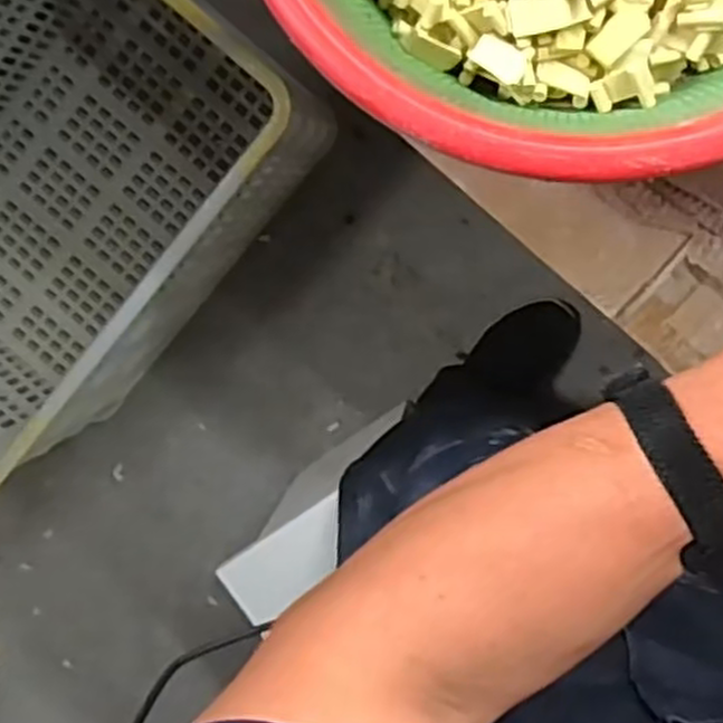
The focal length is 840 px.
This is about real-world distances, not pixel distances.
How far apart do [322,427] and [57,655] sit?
621 millimetres

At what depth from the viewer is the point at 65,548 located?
4.446ft

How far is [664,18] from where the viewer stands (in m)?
0.497

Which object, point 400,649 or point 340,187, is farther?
point 340,187

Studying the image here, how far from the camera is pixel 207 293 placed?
3.929 ft

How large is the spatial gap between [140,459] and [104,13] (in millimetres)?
661

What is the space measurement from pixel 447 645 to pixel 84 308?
1.090m

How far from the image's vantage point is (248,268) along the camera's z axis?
122.0 centimetres

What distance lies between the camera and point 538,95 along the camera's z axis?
1.709 ft

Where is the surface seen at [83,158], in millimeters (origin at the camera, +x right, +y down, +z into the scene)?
(-400, -299, 1217)

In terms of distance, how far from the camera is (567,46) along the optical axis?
0.508 meters

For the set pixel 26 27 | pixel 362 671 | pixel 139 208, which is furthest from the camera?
pixel 139 208

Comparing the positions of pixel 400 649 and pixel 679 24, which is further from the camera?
pixel 679 24

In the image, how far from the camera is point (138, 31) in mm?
1177

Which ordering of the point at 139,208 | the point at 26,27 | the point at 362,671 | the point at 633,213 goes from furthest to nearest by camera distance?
the point at 139,208, the point at 26,27, the point at 633,213, the point at 362,671

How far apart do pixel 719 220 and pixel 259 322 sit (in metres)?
0.764

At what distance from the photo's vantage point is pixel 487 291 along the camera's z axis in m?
1.208

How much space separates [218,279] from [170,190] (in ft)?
0.498

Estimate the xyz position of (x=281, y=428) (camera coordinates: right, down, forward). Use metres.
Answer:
(-0.115, 0.092, 1.251)

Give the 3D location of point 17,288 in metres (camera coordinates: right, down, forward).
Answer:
(-0.508, -0.114, 1.269)

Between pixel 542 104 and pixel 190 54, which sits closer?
pixel 542 104

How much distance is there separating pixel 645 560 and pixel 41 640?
1349 millimetres

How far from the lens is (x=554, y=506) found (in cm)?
29.9
